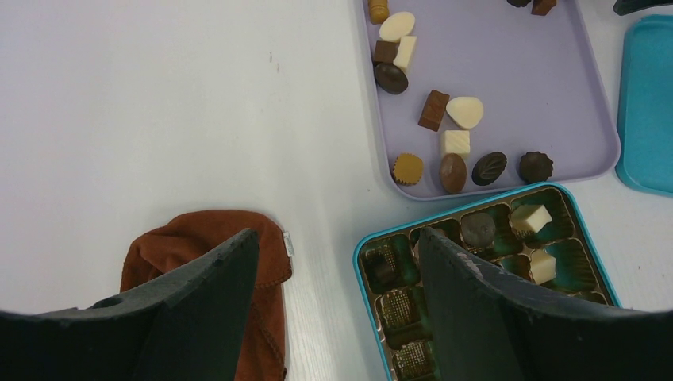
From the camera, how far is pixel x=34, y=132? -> about 369 mm
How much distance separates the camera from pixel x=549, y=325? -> about 56 mm
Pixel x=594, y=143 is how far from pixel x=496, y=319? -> about 339 mm
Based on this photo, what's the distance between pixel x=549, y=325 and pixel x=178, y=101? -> about 390 mm
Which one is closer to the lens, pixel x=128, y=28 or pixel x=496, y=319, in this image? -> pixel x=496, y=319
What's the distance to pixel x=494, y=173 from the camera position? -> about 316 mm
